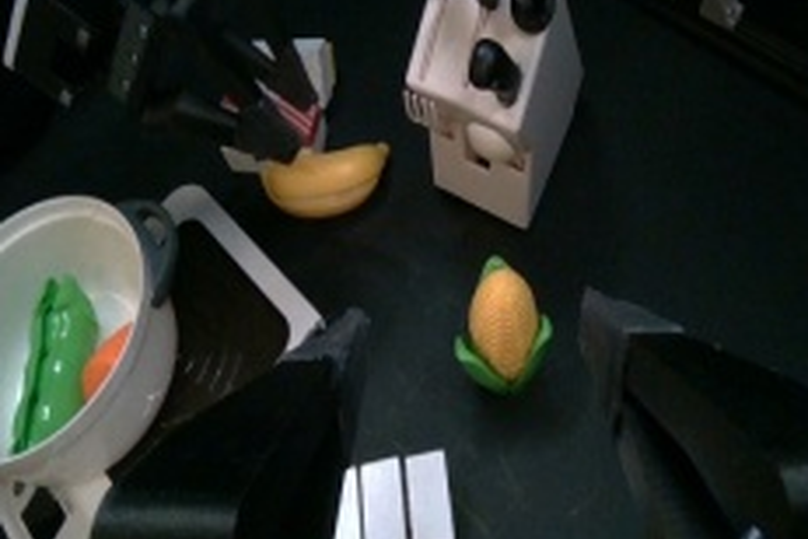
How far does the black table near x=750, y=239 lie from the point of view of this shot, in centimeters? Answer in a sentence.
In this image, the depth of the black table near x=750, y=239 is roughly 37.3 cm.
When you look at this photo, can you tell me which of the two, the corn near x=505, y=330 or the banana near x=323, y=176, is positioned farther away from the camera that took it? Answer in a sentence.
Seen from the camera, of the corn near x=505, y=330 and the banana near x=323, y=176 the further one is the banana.
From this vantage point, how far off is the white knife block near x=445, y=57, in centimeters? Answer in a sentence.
Along the camera's viewing axis, the white knife block near x=445, y=57 is 30.9 cm out.
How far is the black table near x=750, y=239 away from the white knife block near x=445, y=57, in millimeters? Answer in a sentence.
distance from the black table near x=750, y=239 to the white knife block near x=445, y=57 is roughly 229 mm
